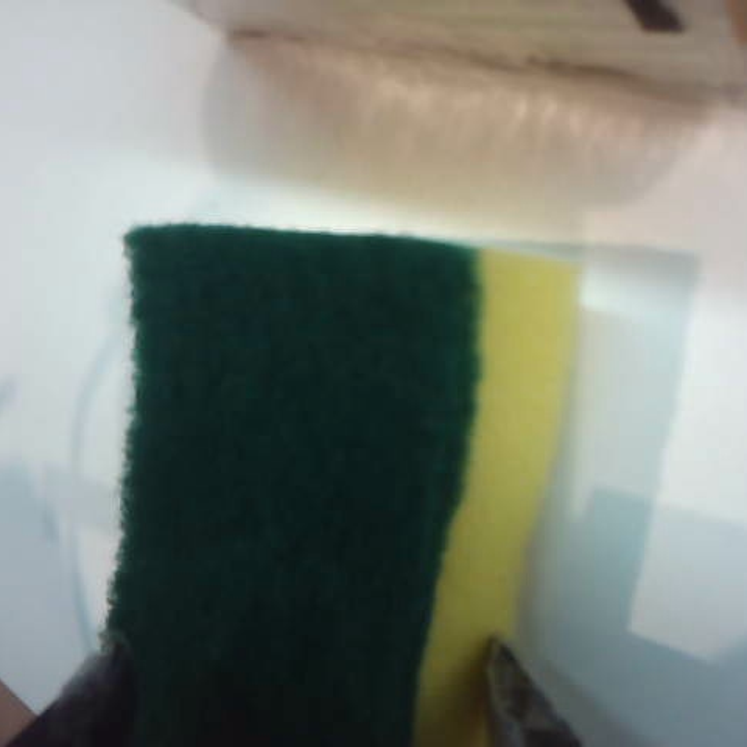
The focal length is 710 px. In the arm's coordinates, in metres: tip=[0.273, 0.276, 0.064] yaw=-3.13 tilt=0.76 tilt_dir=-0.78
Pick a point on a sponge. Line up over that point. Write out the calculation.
Sponge: at (347, 405)
Going straight down, the gripper lands at: (344, 629)
Offset right in the image ≈ 0.000 m
Offset up in the image ≈ 0.032 m
Image right, in the arm's axes = (cos(yaw), sin(yaw)) = (cos(-3.13), sin(-3.13)) = (-1.000, -0.012)
Image up, in the arm's axes = (-sin(yaw), cos(yaw)) = (0.012, -1.000)
Move = offset right × image right + offset up × image up = 0.000 × (-1.000, -0.012) + 0.032 × (0.012, -1.000) = (0.000, -0.032) m
Target = tip + move = (0.273, 0.276) + (0.000, -0.032) = (0.273, 0.244) m
Length of the move = √(0.000² + (-0.032)²) = 0.032 m
Lined up to begin with (within 0.02 m)? 0.032 ≥ 0.02, so no
